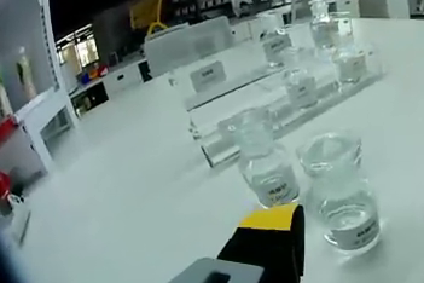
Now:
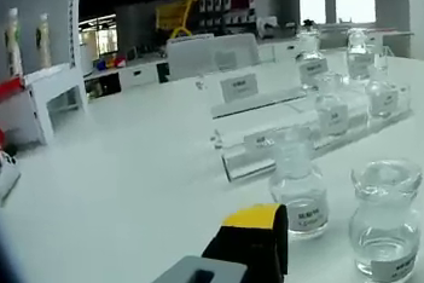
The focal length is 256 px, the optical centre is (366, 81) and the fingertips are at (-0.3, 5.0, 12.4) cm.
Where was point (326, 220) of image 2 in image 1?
[298, 193]
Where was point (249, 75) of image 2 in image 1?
[215, 63]
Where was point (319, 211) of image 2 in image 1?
[287, 185]
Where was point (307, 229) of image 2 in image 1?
[281, 204]
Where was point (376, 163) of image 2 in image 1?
[321, 137]
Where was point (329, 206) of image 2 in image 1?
[296, 179]
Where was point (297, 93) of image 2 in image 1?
[265, 72]
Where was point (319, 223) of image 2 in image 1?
[291, 196]
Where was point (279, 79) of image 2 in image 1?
[245, 61]
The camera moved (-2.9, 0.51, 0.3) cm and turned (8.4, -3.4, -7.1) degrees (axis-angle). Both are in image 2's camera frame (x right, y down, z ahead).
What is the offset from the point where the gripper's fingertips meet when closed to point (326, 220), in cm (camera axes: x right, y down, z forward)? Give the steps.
In image 1: (298, 193)
Lens distortion: too large to triangulate
Depth ~ 19.4 cm
Right of the camera ~ -3.4 cm
Down from the camera ~ 11.9 cm
Offset = (right, down, depth) - fingertips = (-3.4, 11.9, 19.4) - (-0.3, 5.0, 12.4) = (-3.1, 6.9, 7.0) cm
If I closed now, would that point be between the fingertips? no
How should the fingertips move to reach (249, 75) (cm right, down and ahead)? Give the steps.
In image 1: (215, 63)
Lens distortion: too large to triangulate
Depth ~ 31.1 cm
Right of the camera ~ -15.4 cm
Down from the camera ~ -0.8 cm
Offset = (right, down, depth) - fingertips = (-15.4, -0.8, 31.1) - (-0.3, 5.0, 12.4) = (-15.1, -5.8, 18.7) cm
If I closed now, would that point be between the fingertips? no
